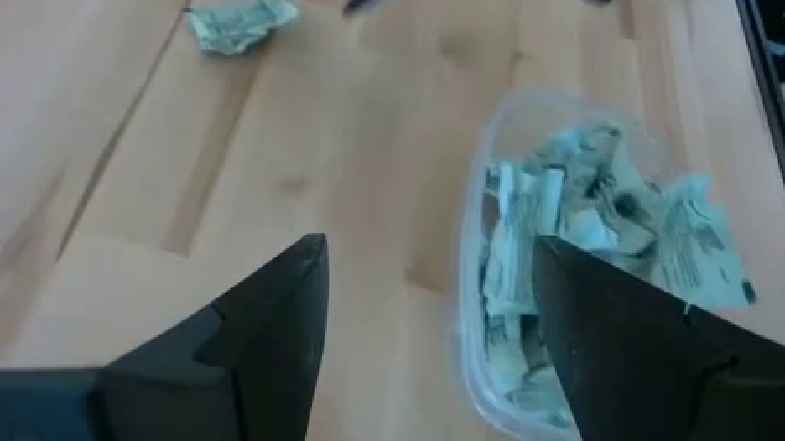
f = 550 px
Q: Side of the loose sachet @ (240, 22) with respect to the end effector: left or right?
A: left
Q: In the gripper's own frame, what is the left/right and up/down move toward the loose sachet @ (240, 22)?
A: left by 8.2 cm and up by 2.9 cm
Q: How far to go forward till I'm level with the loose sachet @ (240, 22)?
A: 18.3 cm
